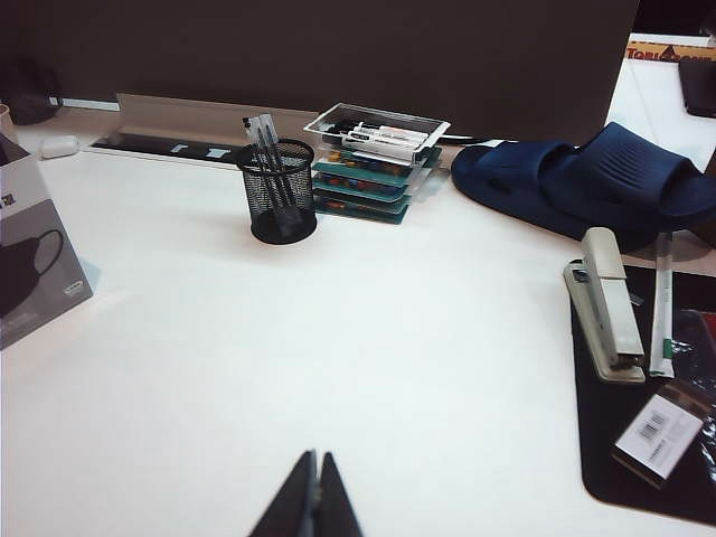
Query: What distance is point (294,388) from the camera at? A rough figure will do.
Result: 45cm
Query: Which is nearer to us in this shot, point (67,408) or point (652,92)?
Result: point (67,408)
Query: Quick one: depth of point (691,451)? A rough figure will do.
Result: 39cm
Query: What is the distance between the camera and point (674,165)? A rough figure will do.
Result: 56cm
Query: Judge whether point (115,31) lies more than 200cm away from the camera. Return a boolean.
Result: false
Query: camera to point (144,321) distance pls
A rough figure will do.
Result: 52cm
